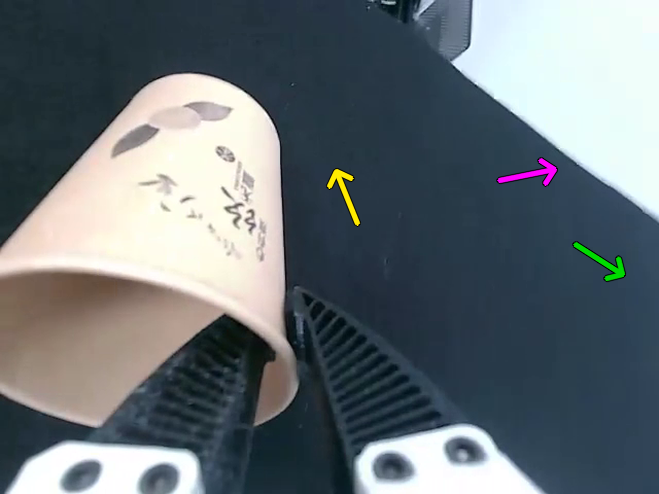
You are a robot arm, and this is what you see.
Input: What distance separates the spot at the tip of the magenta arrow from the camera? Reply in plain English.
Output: Depth: 327mm.
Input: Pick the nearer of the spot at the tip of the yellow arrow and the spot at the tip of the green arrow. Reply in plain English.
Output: Going with the spot at the tip of the yellow arrow.
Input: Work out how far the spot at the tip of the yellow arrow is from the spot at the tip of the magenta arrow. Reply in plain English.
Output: roughly 182mm
